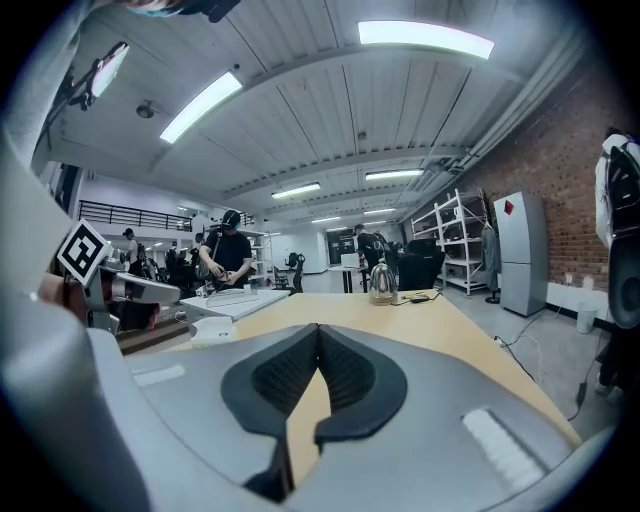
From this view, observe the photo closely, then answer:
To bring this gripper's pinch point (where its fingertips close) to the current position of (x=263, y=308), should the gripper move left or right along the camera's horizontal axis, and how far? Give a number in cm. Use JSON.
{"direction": "left", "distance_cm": 36.4}

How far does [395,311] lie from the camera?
0.62 meters

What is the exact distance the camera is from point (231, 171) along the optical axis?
2568 mm

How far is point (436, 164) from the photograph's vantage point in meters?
2.65

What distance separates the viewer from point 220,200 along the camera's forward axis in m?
3.37

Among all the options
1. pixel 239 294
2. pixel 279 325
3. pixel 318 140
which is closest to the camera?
pixel 279 325

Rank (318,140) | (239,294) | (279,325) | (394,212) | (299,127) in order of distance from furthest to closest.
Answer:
(394,212) → (318,140) → (299,127) → (239,294) → (279,325)

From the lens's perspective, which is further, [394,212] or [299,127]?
[394,212]

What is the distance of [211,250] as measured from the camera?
1.42 meters

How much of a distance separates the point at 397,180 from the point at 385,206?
1.14m

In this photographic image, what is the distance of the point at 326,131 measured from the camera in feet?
6.34

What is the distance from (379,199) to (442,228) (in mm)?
2138

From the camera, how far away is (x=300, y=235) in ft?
17.18

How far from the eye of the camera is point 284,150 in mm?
2266

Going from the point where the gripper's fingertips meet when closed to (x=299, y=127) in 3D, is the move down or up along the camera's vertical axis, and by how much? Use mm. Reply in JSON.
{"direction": "up", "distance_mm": 1817}

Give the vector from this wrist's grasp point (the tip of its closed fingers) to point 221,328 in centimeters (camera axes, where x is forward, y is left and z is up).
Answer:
(28.2, 29.9, -18.8)

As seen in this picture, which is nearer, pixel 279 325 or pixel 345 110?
pixel 279 325

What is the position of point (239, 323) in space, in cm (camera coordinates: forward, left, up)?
(63.3, 38.7, -34.9)

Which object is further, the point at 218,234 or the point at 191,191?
the point at 191,191

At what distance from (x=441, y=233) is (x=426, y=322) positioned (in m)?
3.54

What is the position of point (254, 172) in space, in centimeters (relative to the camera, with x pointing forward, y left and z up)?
(278.0, 136.0, 161.9)

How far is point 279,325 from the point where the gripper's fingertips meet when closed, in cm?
59.7

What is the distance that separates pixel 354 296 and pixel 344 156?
267.0cm

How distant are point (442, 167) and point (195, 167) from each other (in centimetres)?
504.6

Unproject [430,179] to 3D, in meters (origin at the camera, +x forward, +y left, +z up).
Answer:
(2.951, -2.638, 1.707)

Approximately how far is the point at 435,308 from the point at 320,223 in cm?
483.9

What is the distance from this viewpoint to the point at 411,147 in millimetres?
2236
